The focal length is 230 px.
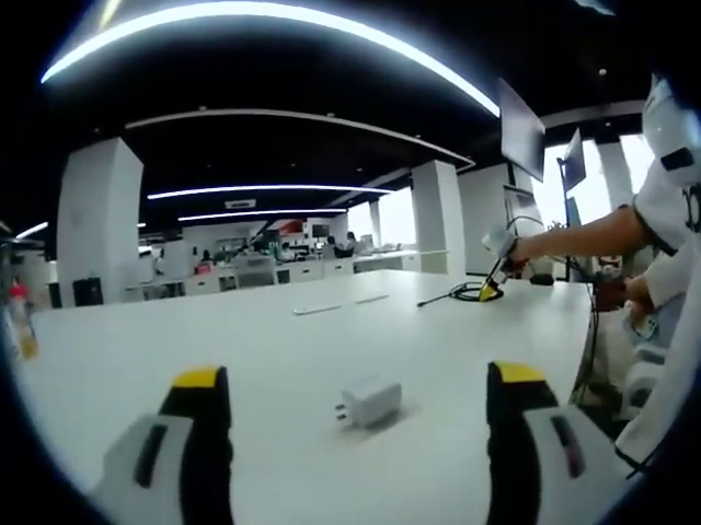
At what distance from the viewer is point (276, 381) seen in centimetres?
25.8

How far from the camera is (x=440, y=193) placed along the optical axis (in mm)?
4327

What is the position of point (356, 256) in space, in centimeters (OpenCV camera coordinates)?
(2.9, -9.1, 382.5)

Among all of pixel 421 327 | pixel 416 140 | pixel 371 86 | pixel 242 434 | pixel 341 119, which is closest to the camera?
pixel 242 434

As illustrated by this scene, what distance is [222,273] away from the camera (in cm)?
216.5

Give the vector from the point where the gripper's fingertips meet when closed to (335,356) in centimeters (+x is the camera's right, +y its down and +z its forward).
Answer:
(-2.7, 9.4, 20.9)

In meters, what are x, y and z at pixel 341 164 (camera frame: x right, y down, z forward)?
(-0.286, -2.051, 4.553)

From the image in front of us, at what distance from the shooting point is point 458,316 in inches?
17.66

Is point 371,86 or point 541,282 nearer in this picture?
point 541,282

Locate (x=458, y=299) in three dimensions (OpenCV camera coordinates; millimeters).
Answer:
(286, 103, 586)

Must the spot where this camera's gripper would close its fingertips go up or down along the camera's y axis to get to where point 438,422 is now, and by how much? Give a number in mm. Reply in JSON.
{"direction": "down", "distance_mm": 96}

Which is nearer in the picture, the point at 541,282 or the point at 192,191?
the point at 541,282

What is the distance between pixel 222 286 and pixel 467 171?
18.532 ft

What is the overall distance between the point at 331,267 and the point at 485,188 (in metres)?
4.196

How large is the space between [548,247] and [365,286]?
703mm

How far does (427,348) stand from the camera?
1.067ft

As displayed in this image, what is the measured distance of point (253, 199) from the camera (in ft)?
18.583

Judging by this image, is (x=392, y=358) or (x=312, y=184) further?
(x=312, y=184)

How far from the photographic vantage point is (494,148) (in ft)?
12.323

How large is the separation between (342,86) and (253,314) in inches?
108.26

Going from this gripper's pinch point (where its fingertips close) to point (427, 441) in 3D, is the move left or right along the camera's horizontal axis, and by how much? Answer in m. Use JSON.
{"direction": "right", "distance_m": 0.063}

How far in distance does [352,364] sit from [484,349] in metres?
0.197

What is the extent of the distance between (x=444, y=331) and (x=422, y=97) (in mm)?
3219

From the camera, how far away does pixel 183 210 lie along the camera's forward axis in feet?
16.386

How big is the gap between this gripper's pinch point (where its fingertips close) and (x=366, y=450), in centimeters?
10.4

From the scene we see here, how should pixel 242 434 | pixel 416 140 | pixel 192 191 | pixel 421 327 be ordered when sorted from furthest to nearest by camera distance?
pixel 192 191
pixel 416 140
pixel 421 327
pixel 242 434

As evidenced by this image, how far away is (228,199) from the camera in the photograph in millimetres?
5273
